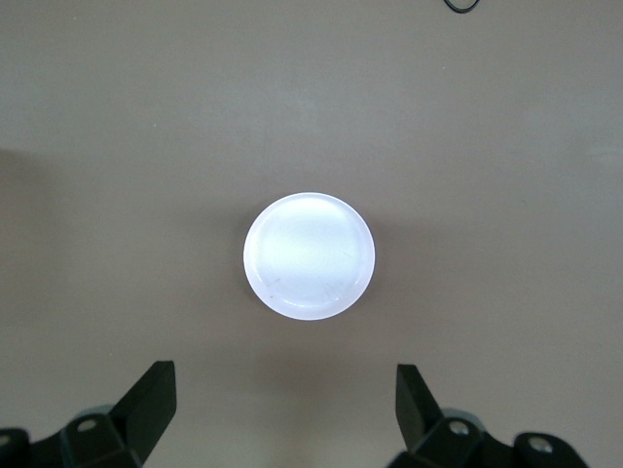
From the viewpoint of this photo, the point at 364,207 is 540mm away.
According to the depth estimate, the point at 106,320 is 565mm from the camera.
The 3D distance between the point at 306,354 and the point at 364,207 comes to 243mm.
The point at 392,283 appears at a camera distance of 562mm.
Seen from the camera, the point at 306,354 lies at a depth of 582mm.
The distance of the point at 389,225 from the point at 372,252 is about 47mm.
